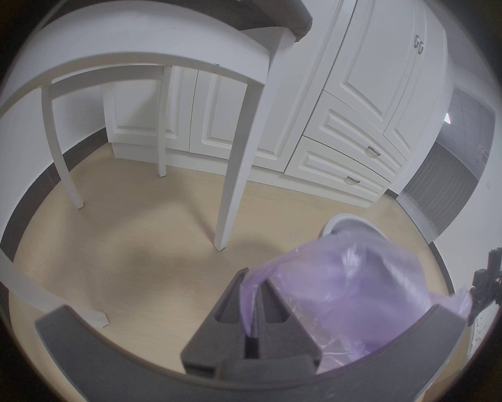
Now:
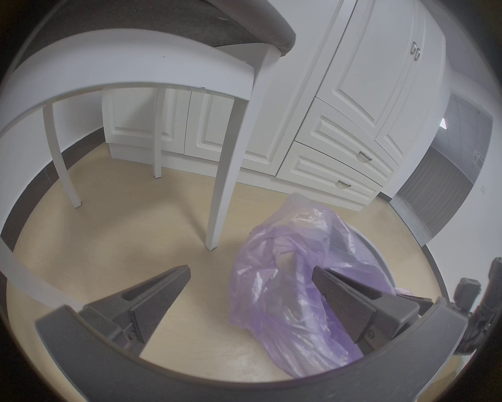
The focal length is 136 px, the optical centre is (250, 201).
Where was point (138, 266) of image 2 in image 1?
[143, 268]
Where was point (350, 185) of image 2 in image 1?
[359, 181]
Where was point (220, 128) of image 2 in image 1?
[226, 124]
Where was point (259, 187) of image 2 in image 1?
[267, 185]
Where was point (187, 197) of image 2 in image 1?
[193, 196]
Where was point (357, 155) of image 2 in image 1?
[366, 150]
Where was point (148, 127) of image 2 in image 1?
[151, 124]
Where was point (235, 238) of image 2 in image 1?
[244, 238]
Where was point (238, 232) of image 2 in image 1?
[248, 231]
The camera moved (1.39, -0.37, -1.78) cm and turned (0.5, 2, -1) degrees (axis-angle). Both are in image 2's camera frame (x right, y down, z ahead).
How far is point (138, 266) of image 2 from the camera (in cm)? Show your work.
Same point in image 1: (143, 268)
Lens distortion: too large to triangulate
Estimated depth ≈ 24.5 cm
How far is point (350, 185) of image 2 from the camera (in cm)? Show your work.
Same point in image 1: (359, 181)
Lens distortion: too large to triangulate
Estimated depth ≈ 65.4 cm
